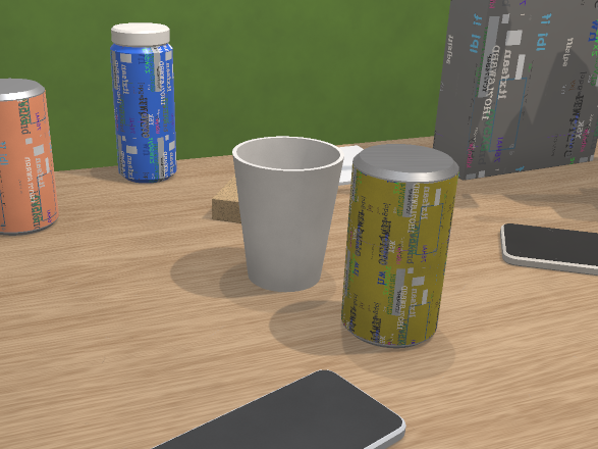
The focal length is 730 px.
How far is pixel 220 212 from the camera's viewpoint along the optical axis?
66.5 cm

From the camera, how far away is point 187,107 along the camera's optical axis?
40.13 inches

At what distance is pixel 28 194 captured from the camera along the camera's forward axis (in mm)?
610

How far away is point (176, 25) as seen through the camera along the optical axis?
0.971 meters

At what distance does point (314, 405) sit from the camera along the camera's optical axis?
41.0cm

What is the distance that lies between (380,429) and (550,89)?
1.739 feet

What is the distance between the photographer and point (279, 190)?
506 millimetres

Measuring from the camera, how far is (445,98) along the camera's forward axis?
0.802m

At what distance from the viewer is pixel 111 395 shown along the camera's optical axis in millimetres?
424

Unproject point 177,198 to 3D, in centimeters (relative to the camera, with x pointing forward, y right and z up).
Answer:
(71.6, -11.9, 2.5)

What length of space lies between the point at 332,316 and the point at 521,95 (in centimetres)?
39.4

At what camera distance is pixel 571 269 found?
597mm

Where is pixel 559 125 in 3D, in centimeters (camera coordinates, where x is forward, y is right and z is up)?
(82.7, 28.9, 11.0)

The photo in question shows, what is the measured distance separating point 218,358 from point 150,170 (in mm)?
326

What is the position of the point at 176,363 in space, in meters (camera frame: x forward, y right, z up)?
(0.456, -0.077, -0.088)
